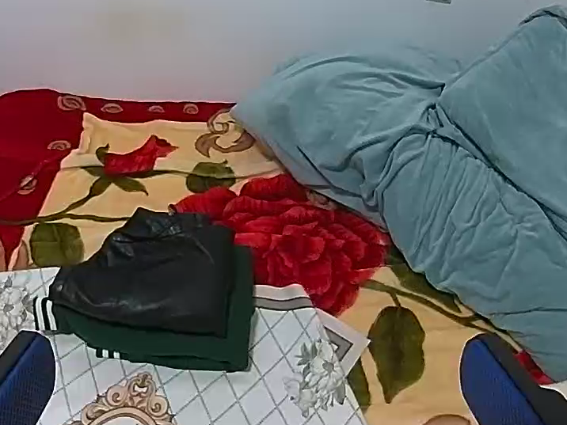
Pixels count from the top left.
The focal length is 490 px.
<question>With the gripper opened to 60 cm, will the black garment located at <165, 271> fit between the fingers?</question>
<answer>Yes</answer>
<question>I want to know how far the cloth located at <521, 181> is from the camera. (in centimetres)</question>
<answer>Approximately 84.9 cm.</answer>
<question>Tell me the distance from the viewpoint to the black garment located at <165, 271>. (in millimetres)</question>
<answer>The depth is 806 mm.</answer>
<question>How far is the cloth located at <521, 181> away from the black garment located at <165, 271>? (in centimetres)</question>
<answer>Around 68.1 cm, point to point.</answer>
